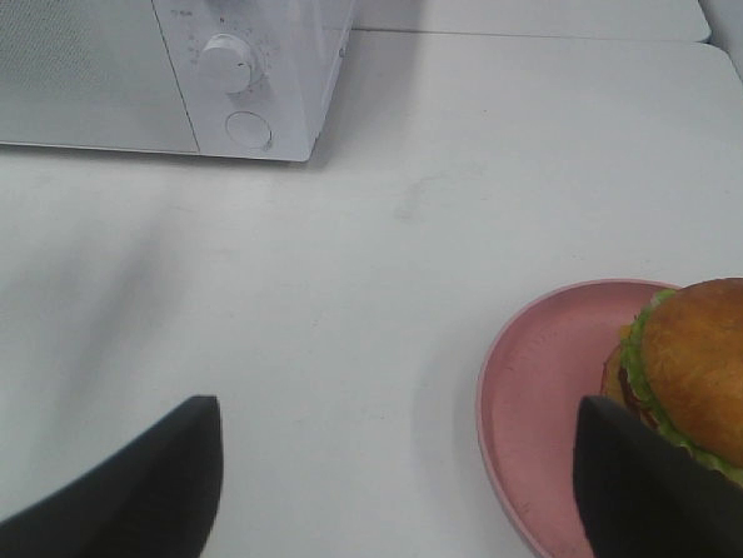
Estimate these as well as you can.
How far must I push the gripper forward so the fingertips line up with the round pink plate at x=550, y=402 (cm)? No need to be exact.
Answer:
About 23 centimeters
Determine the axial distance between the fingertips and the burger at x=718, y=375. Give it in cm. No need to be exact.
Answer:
About 19 centimeters
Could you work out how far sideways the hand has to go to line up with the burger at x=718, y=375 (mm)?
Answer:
173 millimeters right
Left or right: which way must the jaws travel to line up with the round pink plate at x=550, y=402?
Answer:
Right
